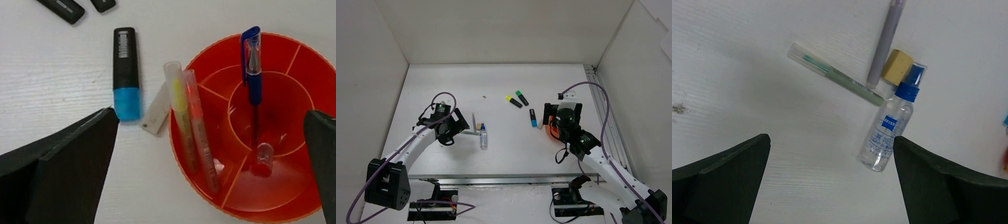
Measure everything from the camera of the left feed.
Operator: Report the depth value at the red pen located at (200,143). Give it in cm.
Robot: 26.4
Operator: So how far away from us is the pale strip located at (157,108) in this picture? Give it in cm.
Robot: 33.4
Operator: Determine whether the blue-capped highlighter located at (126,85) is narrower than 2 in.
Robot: yes
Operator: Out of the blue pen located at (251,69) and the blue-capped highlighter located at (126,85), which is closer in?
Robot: blue pen
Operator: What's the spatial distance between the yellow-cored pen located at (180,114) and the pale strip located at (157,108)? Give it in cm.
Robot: 9.1
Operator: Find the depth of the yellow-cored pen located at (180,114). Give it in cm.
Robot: 24.9
